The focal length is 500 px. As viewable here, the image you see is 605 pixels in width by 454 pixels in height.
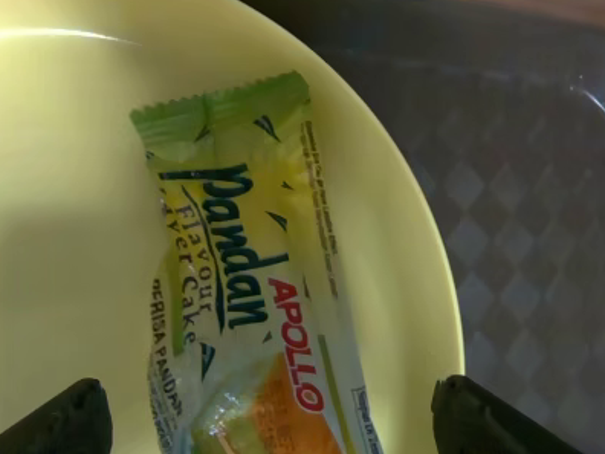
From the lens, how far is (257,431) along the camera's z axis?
0.371 ft

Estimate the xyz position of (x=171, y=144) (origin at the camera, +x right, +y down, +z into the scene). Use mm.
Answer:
(-32, -20, 121)

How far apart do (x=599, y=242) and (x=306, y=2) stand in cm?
12.8

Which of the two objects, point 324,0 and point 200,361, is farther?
point 324,0

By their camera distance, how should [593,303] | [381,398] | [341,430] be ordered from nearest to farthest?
1. [341,430]
2. [381,398]
3. [593,303]

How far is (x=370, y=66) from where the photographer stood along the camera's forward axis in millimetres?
158

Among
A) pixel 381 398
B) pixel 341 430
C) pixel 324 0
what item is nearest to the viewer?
pixel 341 430

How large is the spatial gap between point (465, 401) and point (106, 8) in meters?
0.113

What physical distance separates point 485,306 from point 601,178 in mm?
69

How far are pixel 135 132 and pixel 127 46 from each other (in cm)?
2.1

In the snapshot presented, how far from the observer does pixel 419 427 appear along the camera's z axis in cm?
12.7

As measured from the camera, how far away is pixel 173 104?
12.2 centimetres

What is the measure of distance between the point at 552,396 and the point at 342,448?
8.7 cm

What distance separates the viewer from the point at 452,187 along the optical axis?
0.161 metres

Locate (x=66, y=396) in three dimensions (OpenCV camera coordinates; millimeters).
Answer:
(-40, 28, 80)

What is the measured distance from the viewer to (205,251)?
11.7 centimetres

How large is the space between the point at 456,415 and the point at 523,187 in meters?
0.109

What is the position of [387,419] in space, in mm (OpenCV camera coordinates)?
(22, 50, 131)

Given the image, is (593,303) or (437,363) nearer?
(437,363)

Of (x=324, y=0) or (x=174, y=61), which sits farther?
(x=324, y=0)

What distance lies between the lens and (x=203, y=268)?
117mm

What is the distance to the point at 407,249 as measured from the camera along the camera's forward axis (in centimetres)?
13.0

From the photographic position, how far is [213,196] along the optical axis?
119mm
